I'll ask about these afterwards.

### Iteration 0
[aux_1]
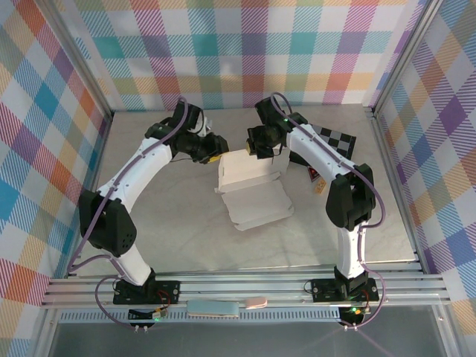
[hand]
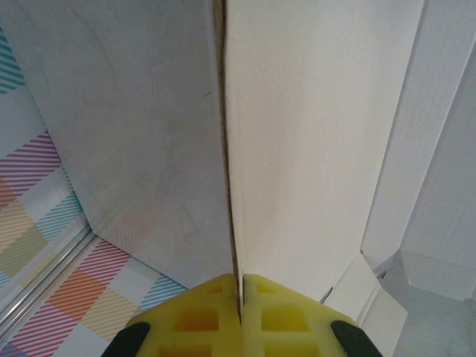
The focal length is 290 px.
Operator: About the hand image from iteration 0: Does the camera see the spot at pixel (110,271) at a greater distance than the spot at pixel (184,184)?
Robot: Yes

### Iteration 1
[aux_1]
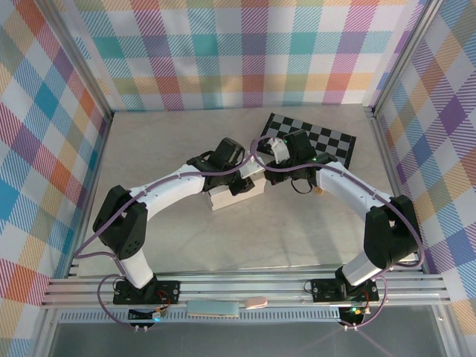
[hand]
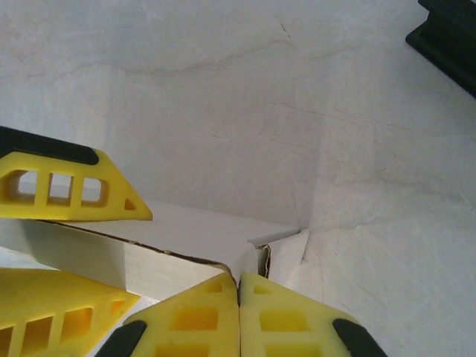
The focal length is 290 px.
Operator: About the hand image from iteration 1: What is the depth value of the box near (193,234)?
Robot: 119 millimeters
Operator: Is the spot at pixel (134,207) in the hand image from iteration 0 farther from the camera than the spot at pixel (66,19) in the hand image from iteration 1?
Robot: Yes
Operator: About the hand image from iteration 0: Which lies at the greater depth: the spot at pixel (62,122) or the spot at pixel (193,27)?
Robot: The spot at pixel (62,122)
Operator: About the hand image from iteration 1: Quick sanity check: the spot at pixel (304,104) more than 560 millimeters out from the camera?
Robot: No
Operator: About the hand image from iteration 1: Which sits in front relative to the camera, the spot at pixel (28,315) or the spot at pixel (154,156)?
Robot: The spot at pixel (28,315)
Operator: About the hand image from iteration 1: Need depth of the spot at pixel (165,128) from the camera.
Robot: 282 millimeters
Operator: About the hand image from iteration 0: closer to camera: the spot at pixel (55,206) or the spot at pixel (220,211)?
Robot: The spot at pixel (220,211)
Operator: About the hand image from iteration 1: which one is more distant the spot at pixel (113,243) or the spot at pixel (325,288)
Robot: The spot at pixel (325,288)
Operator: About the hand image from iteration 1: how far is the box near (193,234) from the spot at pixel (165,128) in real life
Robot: 185 millimeters
